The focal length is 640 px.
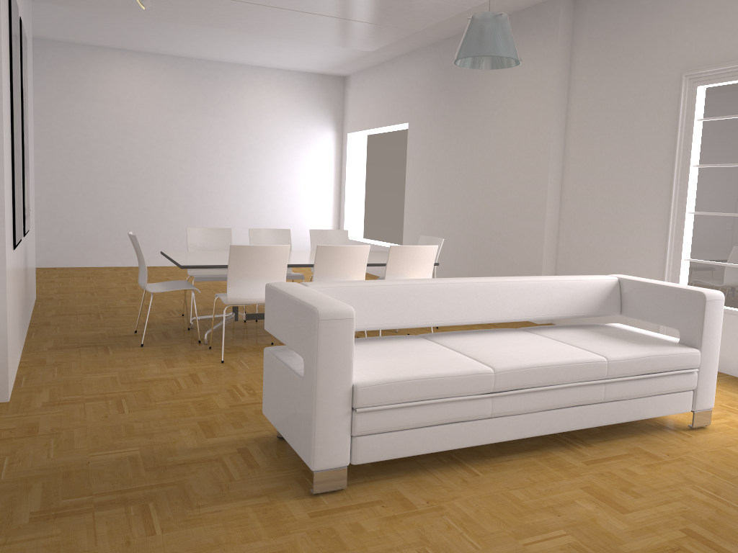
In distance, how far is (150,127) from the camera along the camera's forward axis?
10.5 meters

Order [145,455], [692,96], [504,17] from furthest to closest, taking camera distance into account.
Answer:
[692,96], [504,17], [145,455]

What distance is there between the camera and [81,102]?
33.0 feet

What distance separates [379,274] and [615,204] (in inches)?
195

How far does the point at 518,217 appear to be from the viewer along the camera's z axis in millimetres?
7339

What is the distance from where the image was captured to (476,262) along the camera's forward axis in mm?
8106

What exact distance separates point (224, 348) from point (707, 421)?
362cm

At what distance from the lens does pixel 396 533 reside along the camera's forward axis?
8.36 ft

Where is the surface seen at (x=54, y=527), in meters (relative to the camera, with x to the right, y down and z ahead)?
(-1.23, 1.03, 2.50)

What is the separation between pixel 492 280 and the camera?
154 inches

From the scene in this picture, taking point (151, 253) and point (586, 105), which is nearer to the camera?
point (586, 105)

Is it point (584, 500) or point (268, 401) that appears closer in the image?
point (584, 500)

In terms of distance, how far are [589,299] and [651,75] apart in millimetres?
2827

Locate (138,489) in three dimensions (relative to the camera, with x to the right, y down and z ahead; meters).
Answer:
(-1.02, 1.01, 2.83)

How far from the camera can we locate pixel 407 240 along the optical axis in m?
9.73

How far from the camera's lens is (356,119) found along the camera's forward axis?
11.4 meters

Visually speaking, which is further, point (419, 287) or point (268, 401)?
point (419, 287)

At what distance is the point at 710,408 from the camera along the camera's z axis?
391 cm

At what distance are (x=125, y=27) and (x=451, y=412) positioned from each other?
26.0ft

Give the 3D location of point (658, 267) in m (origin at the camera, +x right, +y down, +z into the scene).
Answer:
(2.64, 0.04, 5.83)

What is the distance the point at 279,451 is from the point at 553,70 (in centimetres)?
521

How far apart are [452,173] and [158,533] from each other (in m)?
6.78

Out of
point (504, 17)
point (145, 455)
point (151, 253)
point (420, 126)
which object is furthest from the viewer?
point (151, 253)
